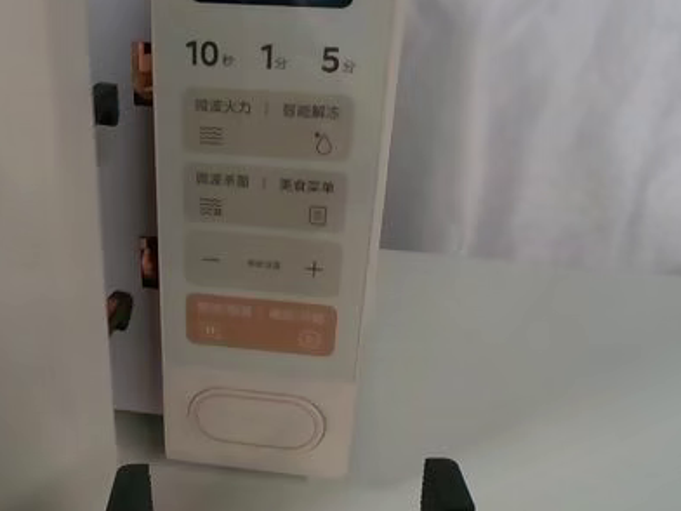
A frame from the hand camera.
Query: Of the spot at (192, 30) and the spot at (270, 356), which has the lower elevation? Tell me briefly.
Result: The one that's lower is the spot at (270, 356).
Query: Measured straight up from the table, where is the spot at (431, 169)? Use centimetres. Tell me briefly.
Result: Relative to the table, the height of the spot at (431, 169) is 3.8 cm.
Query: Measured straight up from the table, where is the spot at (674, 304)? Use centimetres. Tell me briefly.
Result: The spot at (674, 304) is 0.0 cm above the table.
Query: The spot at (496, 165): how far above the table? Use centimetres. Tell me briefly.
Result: The spot at (496, 165) is 4.7 cm above the table.
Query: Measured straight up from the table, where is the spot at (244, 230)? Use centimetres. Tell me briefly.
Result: The spot at (244, 230) is 12.7 cm above the table.
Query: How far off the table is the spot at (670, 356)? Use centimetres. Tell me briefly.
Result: The spot at (670, 356) is 0.0 cm above the table.
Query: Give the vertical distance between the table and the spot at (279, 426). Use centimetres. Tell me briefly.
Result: Relative to the table, the height of the spot at (279, 426) is 4.0 cm.
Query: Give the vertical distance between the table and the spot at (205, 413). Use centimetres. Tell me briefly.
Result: Relative to the table, the height of the spot at (205, 413) is 4.2 cm.
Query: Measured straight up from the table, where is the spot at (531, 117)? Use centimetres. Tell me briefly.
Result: Measured up from the table, the spot at (531, 117) is at 9.0 cm.
